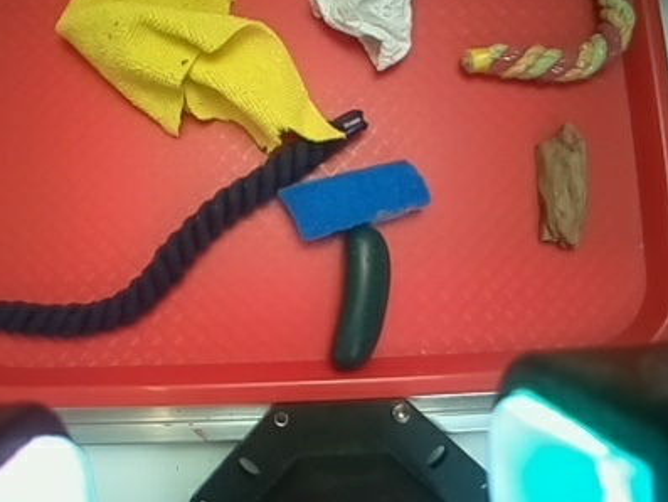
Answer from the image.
Q: I'd like the distance from the camera to the yellow cloth near <189, 48>. A rough figure will do.
A: around 11 inches
Q: What's the distance from my viewpoint to the blue sponge near <354, 199>? A rough figure will do.
A: around 11 inches
Q: I'm wondering how far the dark green cylinder near <360, 300> is from the yellow cloth near <189, 48>. A rough figure will do.
A: around 6 inches
Q: Please report the distance between the lens and the dark green cylinder near <360, 300>. A rough figure will do.
A: around 11 inches
Q: please estimate depth for the spot at pixel <217, 258>
A rough figure will do.
A: around 12 inches
Q: From the camera, how far is the wood chip near <562, 184>? A rough figure will do.
A: around 12 inches
Q: Camera distance of the spot at pixel <4, 170>? A rough figure will do.
A: around 11 inches
Q: depth of the spot at pixel <170, 376>
A rough figure will do.
A: around 11 inches
